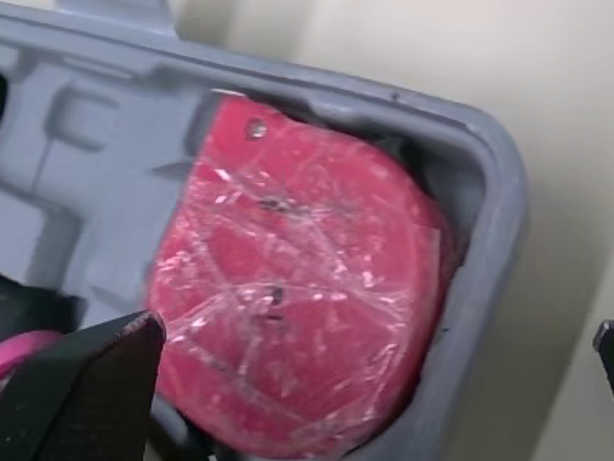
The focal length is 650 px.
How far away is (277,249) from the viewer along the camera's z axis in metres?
0.12

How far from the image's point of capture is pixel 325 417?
103 millimetres

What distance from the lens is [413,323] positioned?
0.10 metres

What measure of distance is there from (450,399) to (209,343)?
47 millimetres

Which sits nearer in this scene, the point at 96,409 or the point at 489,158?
the point at 96,409

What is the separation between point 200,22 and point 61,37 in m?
0.03

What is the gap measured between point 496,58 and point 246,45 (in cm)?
6.2

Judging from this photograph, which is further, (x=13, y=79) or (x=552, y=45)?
(x=13, y=79)

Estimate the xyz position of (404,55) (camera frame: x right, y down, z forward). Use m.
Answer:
(0.020, -0.036, 0.137)

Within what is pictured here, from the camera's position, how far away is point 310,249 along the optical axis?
0.11 meters

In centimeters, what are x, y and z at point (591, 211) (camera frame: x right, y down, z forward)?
(4.8, -0.3, 10.8)

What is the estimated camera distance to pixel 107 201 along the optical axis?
0.16 meters

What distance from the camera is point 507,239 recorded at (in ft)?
0.32

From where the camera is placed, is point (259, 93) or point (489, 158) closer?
point (489, 158)

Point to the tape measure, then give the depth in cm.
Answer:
(303, 311), 11.0 cm

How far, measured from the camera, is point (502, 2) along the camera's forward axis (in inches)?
5.05

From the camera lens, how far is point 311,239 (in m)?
0.11

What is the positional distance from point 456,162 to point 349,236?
0.02 meters
